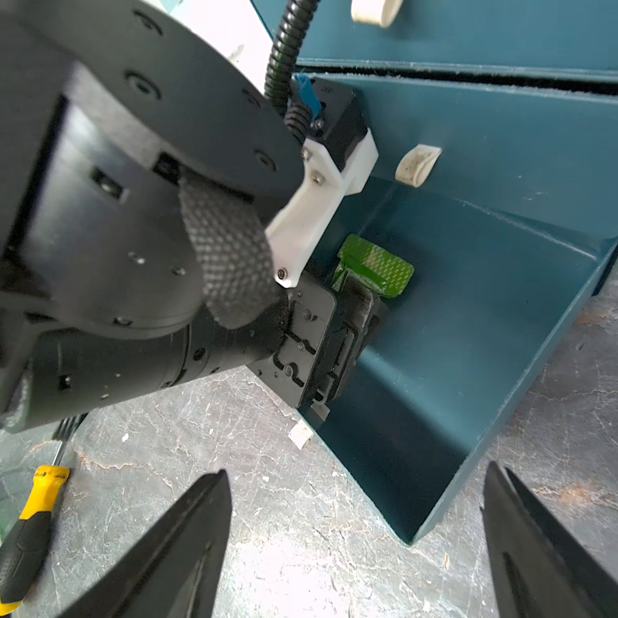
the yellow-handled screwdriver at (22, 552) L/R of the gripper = left
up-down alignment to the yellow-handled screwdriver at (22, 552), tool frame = down: 23.7 cm
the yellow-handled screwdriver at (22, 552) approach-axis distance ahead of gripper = 12.1 cm
